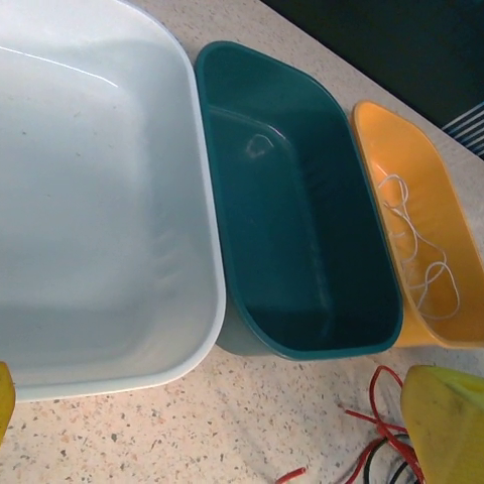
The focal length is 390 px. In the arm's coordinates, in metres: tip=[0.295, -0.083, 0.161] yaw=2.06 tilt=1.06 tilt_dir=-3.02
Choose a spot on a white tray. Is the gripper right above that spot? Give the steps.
White tray: pixel (29, 202)
Going straight down, the gripper lands at: (54, 415)
Gap right in the picture ≈ -0.036 m
Gap up in the picture ≈ 0.119 m
Picture right, in the arm's axes = (cos(yaw), sin(yaw)) = (cos(2.06), sin(2.06)) = (-0.470, 0.883)
Picture up, in the arm's axes = (-sin(yaw), cos(yaw)) = (-0.883, -0.470)
Move = gap right * picture right + gap up * picture up = -0.036 * (-0.470, 0.883) + 0.119 * (-0.883, -0.470) = (-0.088, -0.088) m
Goal = tip + move = (0.295, -0.083) + (-0.088, -0.088) = (0.207, -0.171) m
Length of the move = sqrt((-0.088)^2 + (-0.088)^2) = 0.124 m
Lined up (within 0.02 m)? 0.124 >= 0.02, so no
